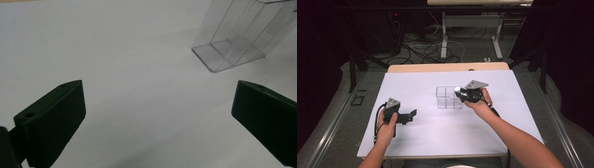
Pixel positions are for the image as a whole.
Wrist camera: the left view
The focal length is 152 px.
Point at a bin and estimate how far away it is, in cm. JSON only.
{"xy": [241, 38], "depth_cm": 18.0}
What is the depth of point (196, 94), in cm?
19.6
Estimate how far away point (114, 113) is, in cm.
16.5
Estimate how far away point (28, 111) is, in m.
0.06
